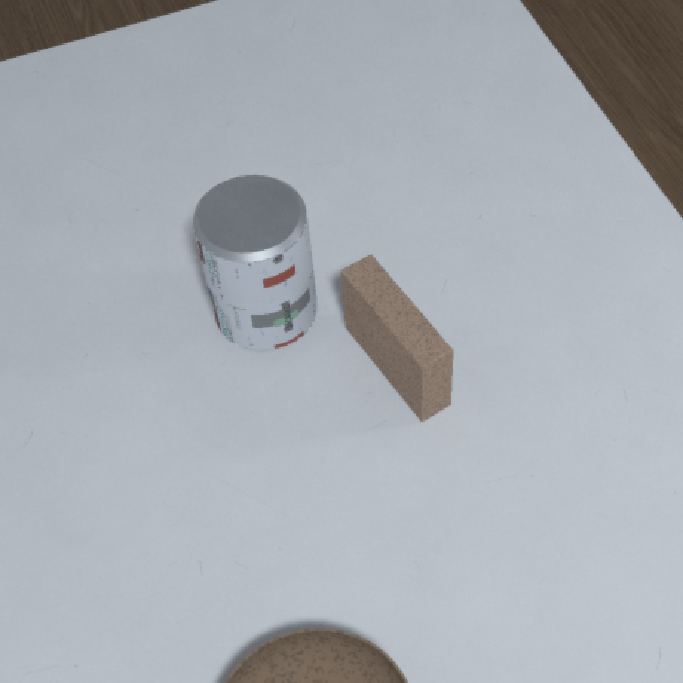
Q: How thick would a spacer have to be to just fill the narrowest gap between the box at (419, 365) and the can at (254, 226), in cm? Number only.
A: 2.3
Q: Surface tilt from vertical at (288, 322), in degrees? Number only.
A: 0
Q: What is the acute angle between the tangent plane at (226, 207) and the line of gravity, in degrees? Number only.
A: 90
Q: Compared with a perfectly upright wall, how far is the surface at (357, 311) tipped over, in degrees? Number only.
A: 0
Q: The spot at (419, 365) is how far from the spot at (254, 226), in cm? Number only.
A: 14.0
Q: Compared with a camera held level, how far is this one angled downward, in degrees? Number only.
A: 56
